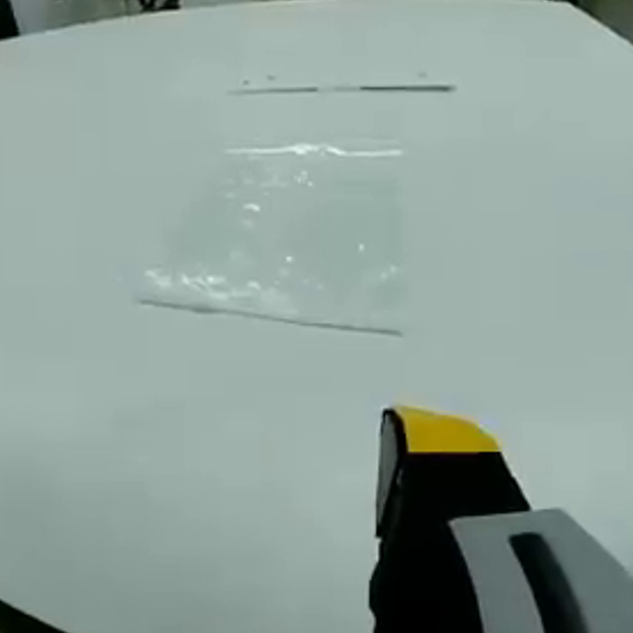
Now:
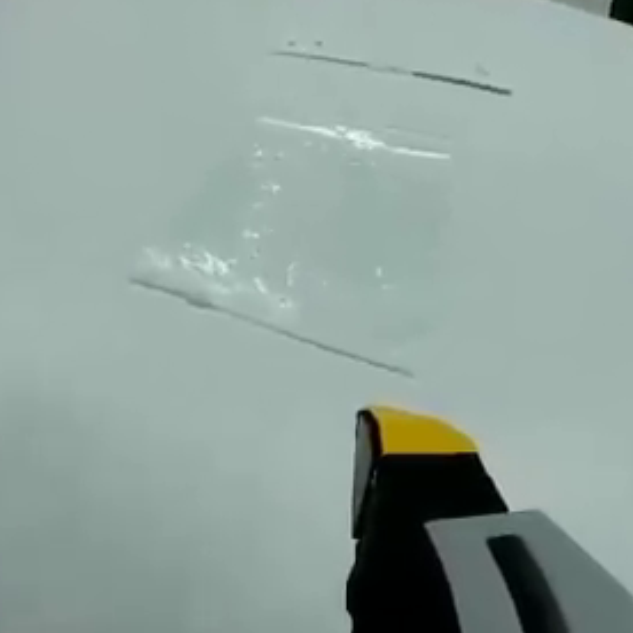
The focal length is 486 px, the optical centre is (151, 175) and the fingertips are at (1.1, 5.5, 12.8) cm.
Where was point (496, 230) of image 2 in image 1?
[459, 205]
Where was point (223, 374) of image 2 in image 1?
[235, 363]
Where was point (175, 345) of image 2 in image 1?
[187, 347]
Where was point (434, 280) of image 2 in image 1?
[408, 256]
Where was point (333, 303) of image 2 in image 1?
[321, 291]
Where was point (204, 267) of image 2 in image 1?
[202, 281]
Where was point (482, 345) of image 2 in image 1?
[461, 301]
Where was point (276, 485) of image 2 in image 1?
[300, 444]
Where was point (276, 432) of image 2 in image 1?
[291, 401]
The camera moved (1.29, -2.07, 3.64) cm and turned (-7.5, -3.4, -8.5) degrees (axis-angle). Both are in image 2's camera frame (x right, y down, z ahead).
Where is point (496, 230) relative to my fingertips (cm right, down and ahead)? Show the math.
In image 1: (459, 205)
Lens distortion: large, but it mostly cancels out here
Without the rotation = (459, 205) rotated by (7.5, 3.4, 8.5) degrees = (496, 190)
Disparity in y = 190 - 230 = -40 px
Pixels from centre = 190 - 175 = 15 px
Depth = (focal length * move down - pixels from centre * move ahead) / disparity = (486 * (-2.07) - 15 * 3.64) / (-40) = (-1006.02 - 54.6) / (-40) = -1060.62 / (-40) = 26.5 cm
Right of the camera: about 23.2 cm
Down from the camera: about 3.7 cm
From the fingertips = (right, down, depth) - fingertips = (23.2, 3.7, 26.5) - (1.1, 5.5, 12.8) = (22.1, -1.8, 13.7) cm
Would the fingertips close on that exact spot? no
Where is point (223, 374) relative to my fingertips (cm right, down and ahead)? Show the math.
In image 1: (235, 363)
Lens distortion: large, but it mostly cancels out here
Without the rotation = (235, 363) rotated by (7.5, 3.4, 8.5) degrees = (237, 307)
Disparity in y = 307 - 374 = -67 px
Pixels from centre = 307 - 175 = 132 px
Depth = (focal length * move down - pixels from centre * move ahead) / disparity = (486 * (-2.07) - 132 * 3.64) / (-67) = (-1006.02 - 480.48) / (-67) = -1486.5 / (-67) = 22.2 cm
Right of the camera: about 3.5 cm
Down from the camera: about 9.8 cm
From the fingertips = (right, down, depth) - fingertips = (3.5, 9.8, 22.2) - (1.1, 5.5, 12.8) = (2.4, 4.3, 9.4) cm
Would the fingertips close on that exact spot? no
